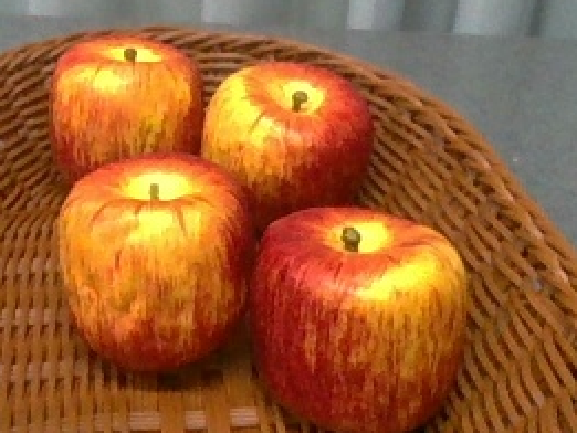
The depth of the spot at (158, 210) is 10.9 in.
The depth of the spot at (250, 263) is 11.5 in.
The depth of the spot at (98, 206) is 11.0 in.
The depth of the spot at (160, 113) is 14.0 in.
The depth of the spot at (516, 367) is 11.0 in.
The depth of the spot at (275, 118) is 13.6 in.
